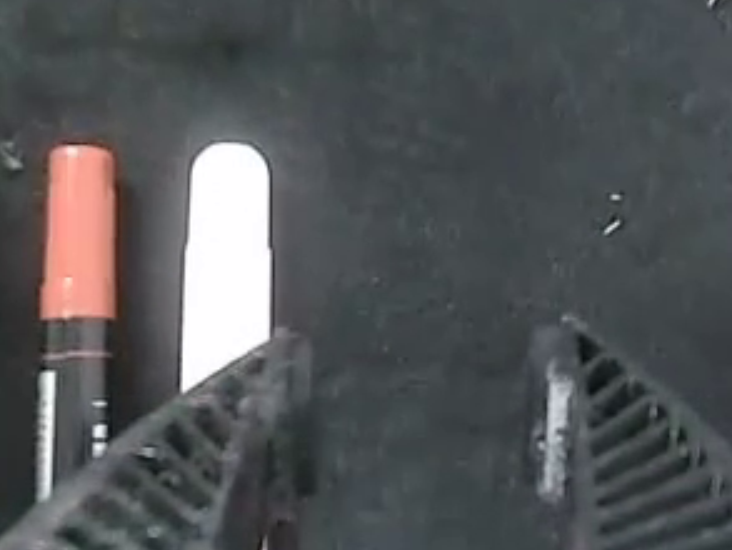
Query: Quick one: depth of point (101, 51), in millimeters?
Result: 174 mm.
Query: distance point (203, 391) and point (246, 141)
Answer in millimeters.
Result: 61 mm.
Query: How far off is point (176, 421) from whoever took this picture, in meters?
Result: 0.115 m.
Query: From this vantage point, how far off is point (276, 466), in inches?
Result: 4.7 in.
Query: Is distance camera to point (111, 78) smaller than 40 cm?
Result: Yes.
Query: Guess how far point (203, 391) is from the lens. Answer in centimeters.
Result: 11.9 cm.
